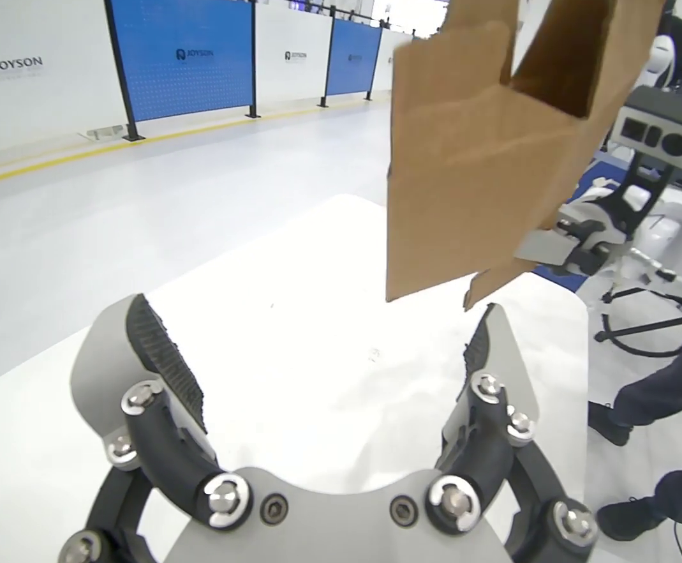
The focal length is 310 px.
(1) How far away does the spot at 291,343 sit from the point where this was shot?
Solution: I'd say 41.0 centimetres.
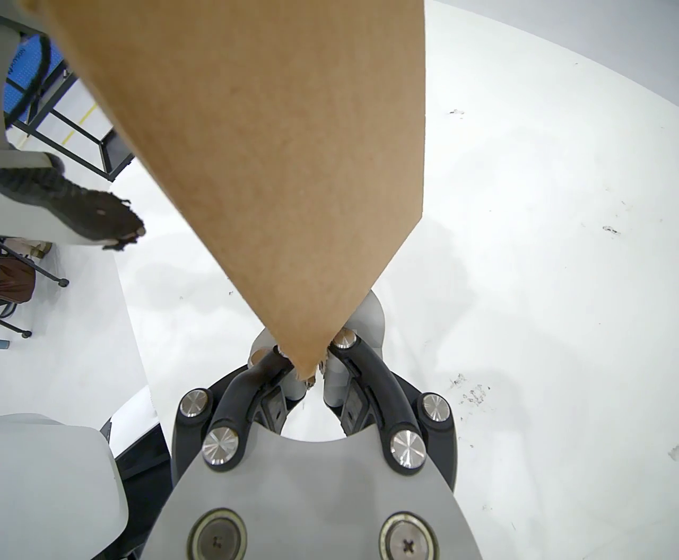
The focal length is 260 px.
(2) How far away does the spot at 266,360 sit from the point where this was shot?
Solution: I'd say 8.3 centimetres.
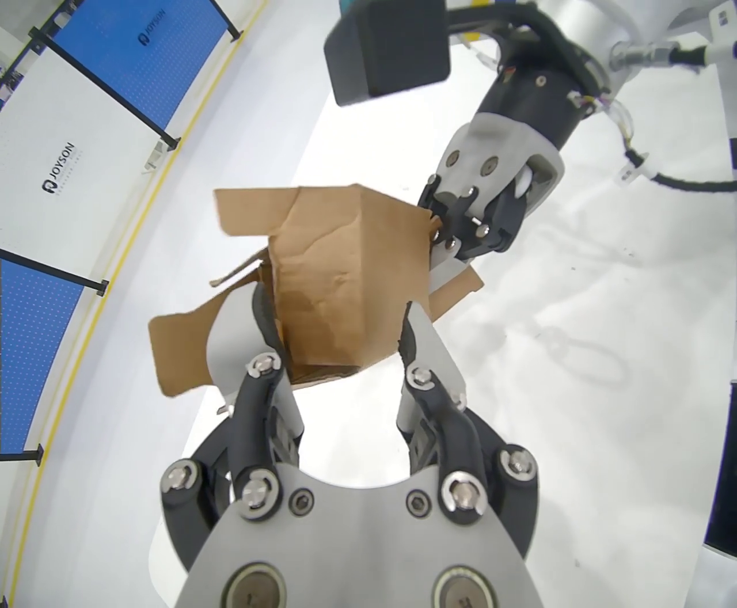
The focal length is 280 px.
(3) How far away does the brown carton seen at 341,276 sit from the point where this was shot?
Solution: I'd say 12.2 centimetres.
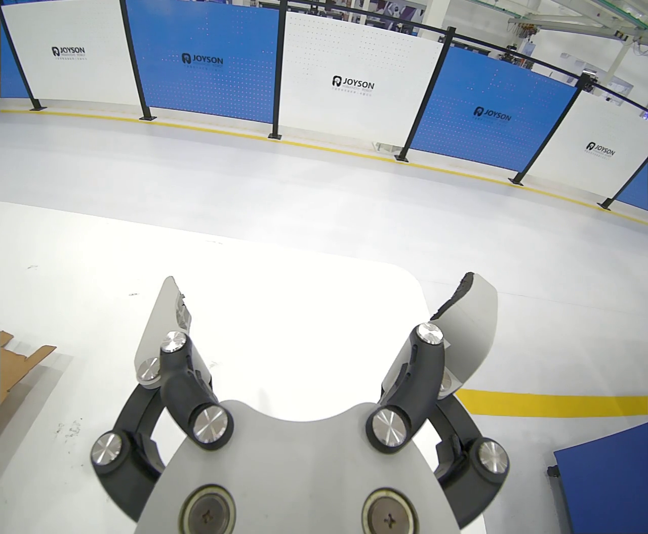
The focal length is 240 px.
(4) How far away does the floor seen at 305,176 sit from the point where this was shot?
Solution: I'd say 198.1 centimetres.
